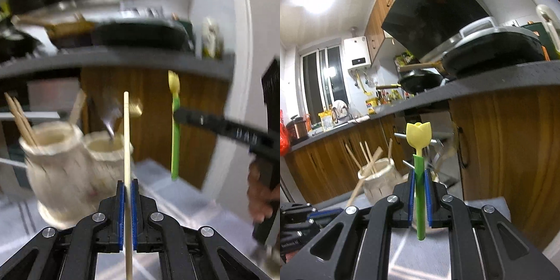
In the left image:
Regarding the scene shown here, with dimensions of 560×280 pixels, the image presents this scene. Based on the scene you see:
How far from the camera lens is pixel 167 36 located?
34.2 cm

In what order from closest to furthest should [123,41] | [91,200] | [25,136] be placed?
[25,136] < [91,200] < [123,41]

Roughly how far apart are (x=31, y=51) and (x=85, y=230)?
1.04m

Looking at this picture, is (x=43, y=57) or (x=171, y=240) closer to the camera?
(x=171, y=240)

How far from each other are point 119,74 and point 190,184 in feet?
1.45

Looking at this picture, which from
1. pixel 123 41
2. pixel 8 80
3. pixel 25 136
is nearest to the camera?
pixel 25 136

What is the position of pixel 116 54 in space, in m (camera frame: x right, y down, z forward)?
(-0.057, -0.221, 0.373)

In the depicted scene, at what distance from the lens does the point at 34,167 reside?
0.542ft

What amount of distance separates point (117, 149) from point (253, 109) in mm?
331

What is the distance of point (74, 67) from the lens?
42.7 centimetres

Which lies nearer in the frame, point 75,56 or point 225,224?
point 225,224

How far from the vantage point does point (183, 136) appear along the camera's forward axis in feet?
1.60

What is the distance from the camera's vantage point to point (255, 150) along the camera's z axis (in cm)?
10.2

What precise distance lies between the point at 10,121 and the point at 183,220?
0.67m

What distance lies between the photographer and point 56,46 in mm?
592

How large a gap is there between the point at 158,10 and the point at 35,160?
1.684ft

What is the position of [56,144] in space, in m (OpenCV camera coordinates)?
(-0.128, 0.006, 0.224)

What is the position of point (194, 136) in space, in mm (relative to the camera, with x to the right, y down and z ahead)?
(168, -12, 485)

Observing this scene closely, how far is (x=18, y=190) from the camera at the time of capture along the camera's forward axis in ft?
2.12

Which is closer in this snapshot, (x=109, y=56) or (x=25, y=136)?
(x=25, y=136)

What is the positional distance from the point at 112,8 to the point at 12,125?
88.0cm

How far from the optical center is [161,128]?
0.48 metres

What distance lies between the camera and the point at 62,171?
6.92 inches
